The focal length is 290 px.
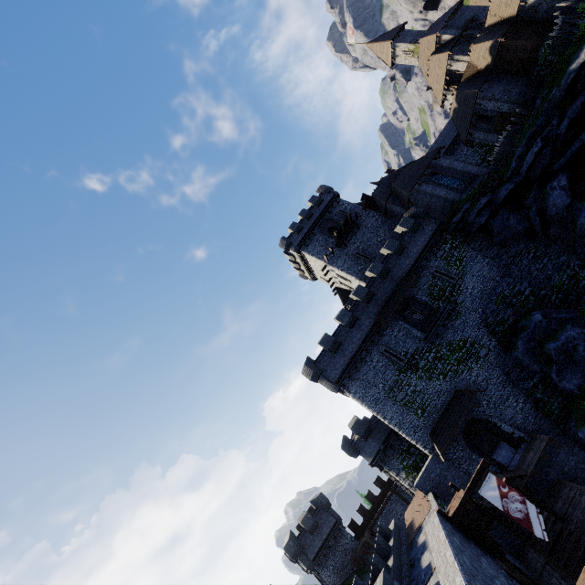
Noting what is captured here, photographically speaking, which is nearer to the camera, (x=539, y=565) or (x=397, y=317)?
(x=539, y=565)

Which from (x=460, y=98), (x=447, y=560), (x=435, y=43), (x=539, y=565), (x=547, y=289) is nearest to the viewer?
(x=447, y=560)

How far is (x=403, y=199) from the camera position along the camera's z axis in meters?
34.6

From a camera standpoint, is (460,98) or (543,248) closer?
(543,248)

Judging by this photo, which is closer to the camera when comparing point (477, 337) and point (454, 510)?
point (454, 510)

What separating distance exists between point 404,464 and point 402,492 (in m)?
10.6

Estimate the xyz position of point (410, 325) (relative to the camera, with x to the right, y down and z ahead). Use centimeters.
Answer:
(1131, 319, 2794)

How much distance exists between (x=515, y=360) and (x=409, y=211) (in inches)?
675

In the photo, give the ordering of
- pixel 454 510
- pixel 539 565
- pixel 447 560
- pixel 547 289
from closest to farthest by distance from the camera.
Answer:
pixel 447 560, pixel 454 510, pixel 539 565, pixel 547 289

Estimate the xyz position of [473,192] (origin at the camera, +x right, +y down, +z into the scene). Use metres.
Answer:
(18.44, -10.22, 29.88)

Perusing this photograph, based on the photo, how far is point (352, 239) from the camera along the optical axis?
39406 mm

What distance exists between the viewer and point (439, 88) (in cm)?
3959

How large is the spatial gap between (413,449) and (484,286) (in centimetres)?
1672

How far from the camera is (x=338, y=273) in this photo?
39.7m

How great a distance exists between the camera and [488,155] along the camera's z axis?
45344 millimetres

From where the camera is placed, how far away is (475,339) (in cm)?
2545

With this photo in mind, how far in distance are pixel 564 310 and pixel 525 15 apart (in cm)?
2941

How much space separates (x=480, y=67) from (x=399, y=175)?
13.5 metres

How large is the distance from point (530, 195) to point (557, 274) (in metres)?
7.41

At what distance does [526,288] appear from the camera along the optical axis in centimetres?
2522

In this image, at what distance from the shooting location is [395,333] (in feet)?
91.0

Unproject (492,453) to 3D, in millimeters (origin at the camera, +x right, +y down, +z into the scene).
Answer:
(18297, 14780, 26797)

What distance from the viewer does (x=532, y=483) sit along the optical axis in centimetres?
2086
